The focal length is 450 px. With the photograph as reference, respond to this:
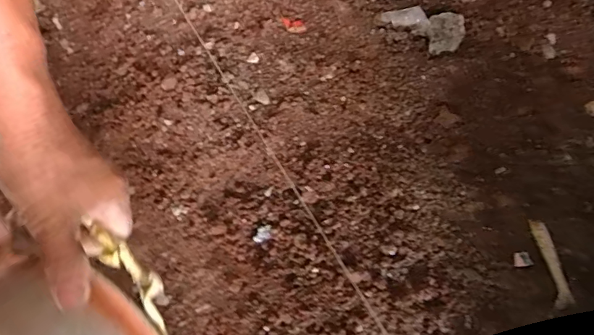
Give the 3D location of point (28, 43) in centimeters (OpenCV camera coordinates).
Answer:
(-13.5, -6.2, 22.8)

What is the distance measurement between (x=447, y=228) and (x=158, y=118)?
12.35 inches

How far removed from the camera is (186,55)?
1.602 feet

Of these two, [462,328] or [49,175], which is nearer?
[49,175]

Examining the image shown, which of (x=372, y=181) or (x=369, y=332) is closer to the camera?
(x=369, y=332)

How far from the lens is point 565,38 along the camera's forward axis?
0.473 metres

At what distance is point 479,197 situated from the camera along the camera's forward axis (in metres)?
0.448

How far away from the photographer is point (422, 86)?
0.478 meters

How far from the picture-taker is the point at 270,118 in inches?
18.27

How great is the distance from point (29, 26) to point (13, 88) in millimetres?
34

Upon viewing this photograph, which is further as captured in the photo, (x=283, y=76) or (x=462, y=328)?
(x=283, y=76)

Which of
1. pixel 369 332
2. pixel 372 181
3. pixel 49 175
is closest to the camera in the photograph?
pixel 49 175

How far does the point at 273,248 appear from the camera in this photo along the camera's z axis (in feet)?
1.448

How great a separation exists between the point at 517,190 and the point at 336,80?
0.691 feet

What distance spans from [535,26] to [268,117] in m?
0.294

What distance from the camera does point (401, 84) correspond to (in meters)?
0.481

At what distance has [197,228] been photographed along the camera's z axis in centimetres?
45.2

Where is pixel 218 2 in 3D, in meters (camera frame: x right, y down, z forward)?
(-0.087, -0.185, 0.507)

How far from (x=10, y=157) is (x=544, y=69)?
0.471 metres

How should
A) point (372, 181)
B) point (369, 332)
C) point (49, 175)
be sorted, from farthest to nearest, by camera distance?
point (372, 181) → point (369, 332) → point (49, 175)

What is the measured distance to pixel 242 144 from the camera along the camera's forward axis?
0.455 meters

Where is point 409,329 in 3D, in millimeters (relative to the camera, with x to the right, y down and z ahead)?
(103, 149, 416)

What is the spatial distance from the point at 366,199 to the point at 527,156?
0.534ft
